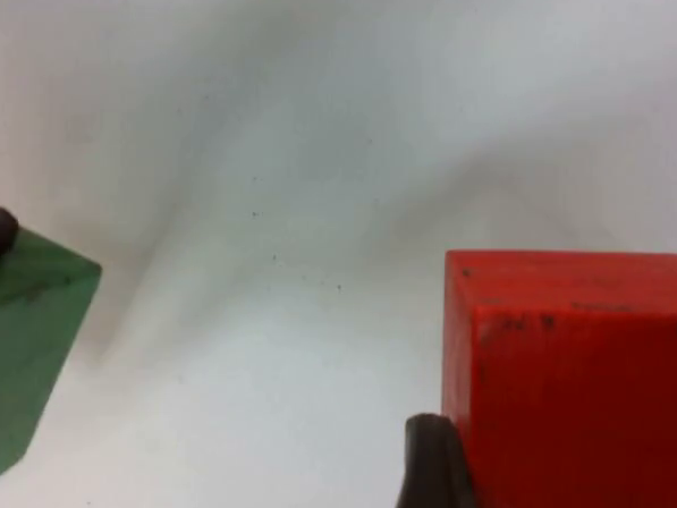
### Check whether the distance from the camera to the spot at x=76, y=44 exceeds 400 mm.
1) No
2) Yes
1

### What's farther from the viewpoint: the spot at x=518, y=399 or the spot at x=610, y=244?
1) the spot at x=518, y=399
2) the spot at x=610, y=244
2

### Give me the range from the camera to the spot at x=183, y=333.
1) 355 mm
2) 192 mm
2

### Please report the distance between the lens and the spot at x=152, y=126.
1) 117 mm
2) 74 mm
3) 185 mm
3

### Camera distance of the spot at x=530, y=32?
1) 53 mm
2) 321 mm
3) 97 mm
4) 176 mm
4

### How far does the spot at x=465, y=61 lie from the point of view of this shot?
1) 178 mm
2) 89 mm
1

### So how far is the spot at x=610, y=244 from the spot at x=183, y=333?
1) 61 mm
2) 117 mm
2

